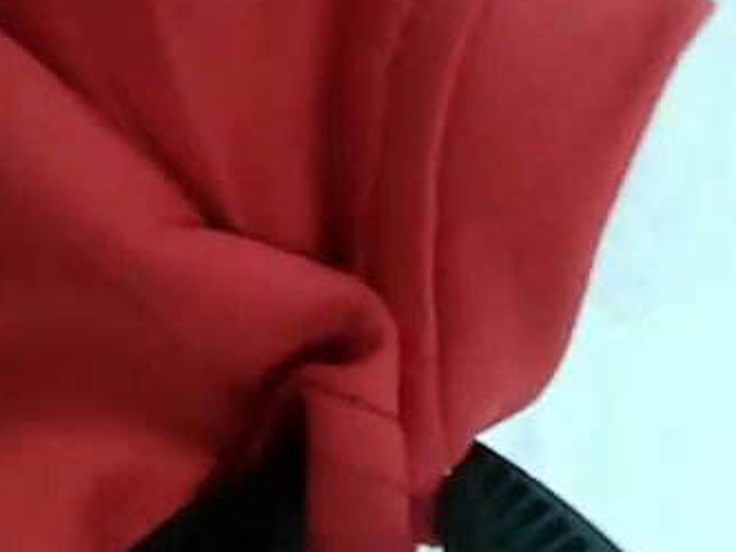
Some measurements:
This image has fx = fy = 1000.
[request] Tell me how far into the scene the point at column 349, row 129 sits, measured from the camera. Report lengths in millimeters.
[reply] 116 millimeters
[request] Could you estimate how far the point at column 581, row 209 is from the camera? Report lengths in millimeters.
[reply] 113 millimeters
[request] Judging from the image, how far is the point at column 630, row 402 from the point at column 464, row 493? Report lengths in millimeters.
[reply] 27 millimeters
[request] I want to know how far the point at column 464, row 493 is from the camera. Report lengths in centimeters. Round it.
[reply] 12 centimeters
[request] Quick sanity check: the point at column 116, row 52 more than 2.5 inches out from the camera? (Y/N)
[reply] Y
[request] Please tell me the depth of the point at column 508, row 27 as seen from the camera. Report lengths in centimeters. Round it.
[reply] 11 centimeters
